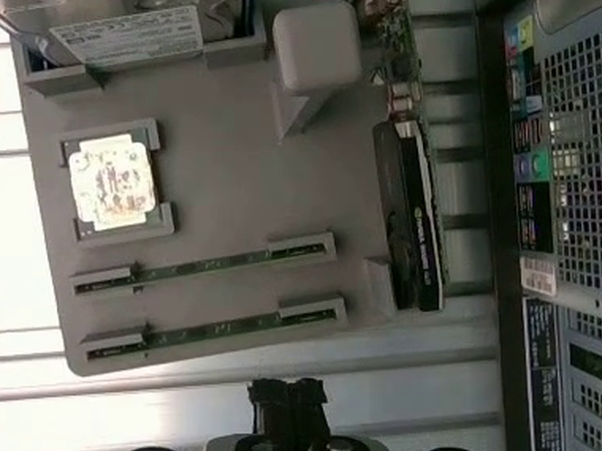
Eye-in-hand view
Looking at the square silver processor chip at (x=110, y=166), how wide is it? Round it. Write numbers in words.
four centimetres

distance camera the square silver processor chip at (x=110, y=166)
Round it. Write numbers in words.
thirty-four centimetres

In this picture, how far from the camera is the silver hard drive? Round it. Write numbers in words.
twenty-five centimetres

